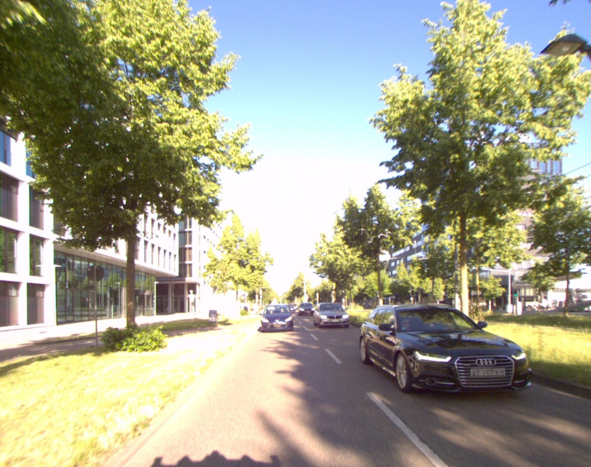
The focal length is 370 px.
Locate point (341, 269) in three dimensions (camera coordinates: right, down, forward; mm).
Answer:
(3814, 3068, 31437)

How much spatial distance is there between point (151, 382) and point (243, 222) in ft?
122

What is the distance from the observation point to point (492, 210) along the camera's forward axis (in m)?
9.97

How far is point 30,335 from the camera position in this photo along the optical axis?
20.1 m

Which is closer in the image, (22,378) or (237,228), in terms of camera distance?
(22,378)

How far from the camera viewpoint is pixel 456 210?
1148 centimetres

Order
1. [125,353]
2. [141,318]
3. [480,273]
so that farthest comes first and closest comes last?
[141,318] > [480,273] > [125,353]

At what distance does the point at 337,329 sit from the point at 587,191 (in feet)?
55.1

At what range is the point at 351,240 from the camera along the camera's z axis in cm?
2257

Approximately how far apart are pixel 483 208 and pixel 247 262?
32348 mm

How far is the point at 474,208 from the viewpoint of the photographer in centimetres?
1007

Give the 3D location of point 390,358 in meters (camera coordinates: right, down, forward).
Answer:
(1.72, 2.28, 6.57)

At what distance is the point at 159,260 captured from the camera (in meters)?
51.4

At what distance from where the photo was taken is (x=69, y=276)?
3304 cm

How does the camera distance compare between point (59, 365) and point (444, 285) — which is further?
point (444, 285)

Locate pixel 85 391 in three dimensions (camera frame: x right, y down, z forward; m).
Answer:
(-3.97, 2.93, 6.40)

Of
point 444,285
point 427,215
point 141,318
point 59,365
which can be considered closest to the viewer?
point 59,365

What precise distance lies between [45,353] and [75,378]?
7.25 m

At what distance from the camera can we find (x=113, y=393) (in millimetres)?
6197

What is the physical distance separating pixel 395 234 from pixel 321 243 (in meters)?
22.3

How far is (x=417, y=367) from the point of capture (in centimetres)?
618

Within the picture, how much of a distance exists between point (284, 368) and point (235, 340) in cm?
634

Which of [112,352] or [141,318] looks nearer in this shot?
[112,352]
